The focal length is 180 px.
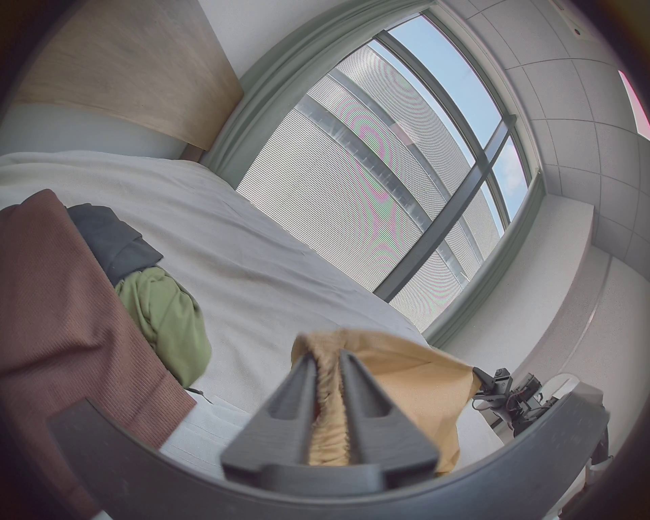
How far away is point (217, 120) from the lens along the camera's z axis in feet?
2.145

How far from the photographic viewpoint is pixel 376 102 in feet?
3.045

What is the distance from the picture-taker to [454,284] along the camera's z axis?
1506mm

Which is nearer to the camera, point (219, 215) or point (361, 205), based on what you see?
point (219, 215)

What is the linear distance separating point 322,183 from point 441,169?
1.021 meters

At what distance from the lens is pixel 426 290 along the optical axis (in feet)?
4.815

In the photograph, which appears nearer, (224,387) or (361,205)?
(224,387)

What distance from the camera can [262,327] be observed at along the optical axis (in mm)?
266

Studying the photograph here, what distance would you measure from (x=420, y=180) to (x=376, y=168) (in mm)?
401

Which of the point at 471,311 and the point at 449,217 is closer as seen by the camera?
the point at 449,217

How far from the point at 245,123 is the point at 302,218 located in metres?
0.657

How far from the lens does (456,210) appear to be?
4.044 ft

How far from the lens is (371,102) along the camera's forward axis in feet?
3.033

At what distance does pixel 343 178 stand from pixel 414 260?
2.836 ft

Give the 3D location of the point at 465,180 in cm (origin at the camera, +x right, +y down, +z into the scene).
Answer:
(128.4, -72.9, 125.8)

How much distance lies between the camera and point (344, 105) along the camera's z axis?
0.910 metres

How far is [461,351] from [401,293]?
1026 mm

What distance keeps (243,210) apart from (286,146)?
54.1 centimetres

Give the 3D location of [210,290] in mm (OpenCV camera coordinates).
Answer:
(-180, 48, 243)

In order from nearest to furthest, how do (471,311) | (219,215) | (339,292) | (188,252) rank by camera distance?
(188,252)
(219,215)
(339,292)
(471,311)

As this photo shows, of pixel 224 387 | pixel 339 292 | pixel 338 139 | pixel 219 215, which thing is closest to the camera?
pixel 224 387

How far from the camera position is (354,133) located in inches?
39.00

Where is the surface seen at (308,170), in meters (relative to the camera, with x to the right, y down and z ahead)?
(-0.103, -0.564, 1.024)
